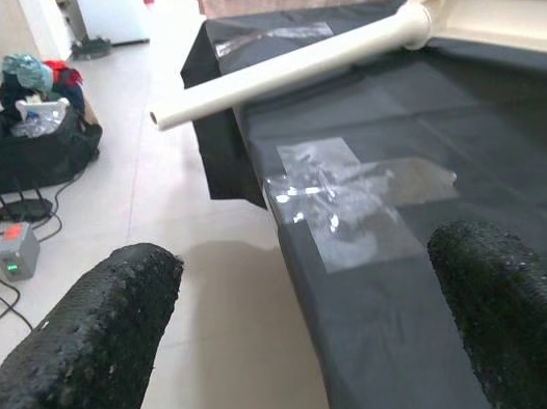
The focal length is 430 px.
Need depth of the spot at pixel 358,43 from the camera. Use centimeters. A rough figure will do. About 48 centimeters.
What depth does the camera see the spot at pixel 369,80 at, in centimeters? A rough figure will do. 47 centimeters, roughly.
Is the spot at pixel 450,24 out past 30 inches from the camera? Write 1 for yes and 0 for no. 0
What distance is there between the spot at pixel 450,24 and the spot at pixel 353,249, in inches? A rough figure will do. Just about 16 inches.
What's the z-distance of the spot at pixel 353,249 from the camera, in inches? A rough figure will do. Somewhere near 9 inches.
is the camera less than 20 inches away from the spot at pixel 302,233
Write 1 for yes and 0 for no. 1
